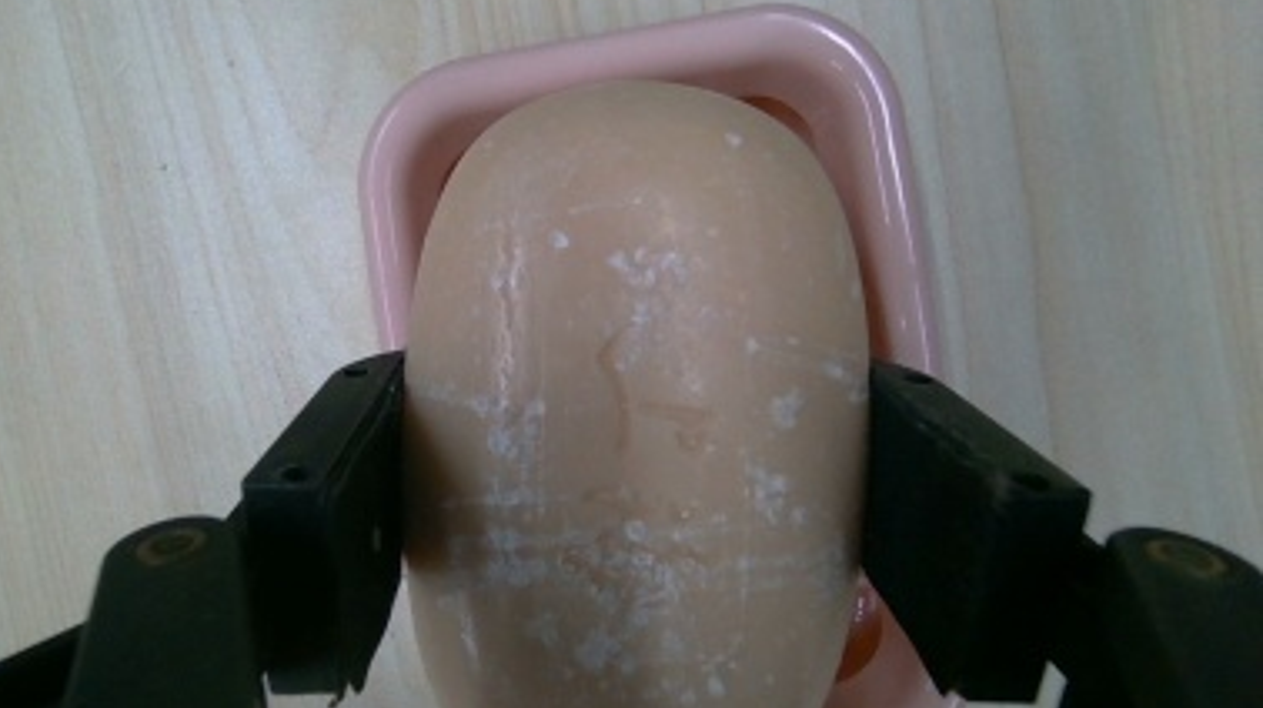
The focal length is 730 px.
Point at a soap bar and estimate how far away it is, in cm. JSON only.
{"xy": [636, 422], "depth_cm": 7.1}
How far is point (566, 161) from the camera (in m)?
0.076
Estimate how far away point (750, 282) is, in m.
0.074
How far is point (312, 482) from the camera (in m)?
0.065
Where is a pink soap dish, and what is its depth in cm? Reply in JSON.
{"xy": [776, 55], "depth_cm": 11.1}
